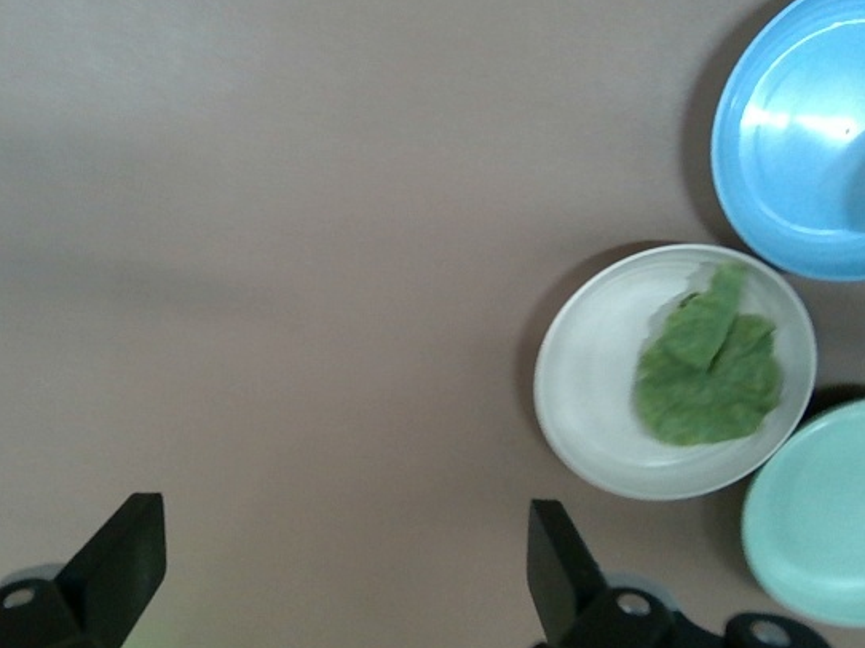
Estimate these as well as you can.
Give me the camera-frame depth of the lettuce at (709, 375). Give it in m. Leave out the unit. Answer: 0.447
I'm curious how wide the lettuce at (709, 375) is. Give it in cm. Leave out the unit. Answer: 9.4
